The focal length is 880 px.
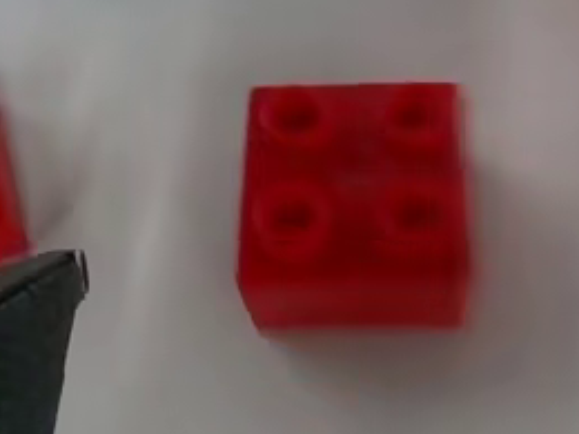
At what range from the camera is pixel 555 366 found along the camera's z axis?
12.3cm

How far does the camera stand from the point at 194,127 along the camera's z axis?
0.15 m

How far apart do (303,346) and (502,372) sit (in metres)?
0.03

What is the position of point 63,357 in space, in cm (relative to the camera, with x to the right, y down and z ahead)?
(-2.4, 1.5, 9.7)

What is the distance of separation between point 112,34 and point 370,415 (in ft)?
0.27

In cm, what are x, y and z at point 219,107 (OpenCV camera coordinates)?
(-1.2, -1.9, 15.0)

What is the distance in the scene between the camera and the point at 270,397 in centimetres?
12.6

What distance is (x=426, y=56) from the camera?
0.15m

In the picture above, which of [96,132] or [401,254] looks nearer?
[401,254]

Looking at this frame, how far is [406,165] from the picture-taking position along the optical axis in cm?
12.4

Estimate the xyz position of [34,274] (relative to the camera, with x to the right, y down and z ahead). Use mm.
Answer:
(-26, 6, 91)

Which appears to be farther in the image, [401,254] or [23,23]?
[23,23]

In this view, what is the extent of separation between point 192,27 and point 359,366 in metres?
0.07

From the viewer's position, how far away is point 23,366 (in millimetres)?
86

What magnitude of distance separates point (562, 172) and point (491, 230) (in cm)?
1.5

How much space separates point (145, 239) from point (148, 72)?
3.2 cm

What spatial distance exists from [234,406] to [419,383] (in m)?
0.03

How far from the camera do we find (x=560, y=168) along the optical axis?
136 mm

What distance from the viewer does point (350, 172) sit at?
0.12m

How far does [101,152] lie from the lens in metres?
0.15
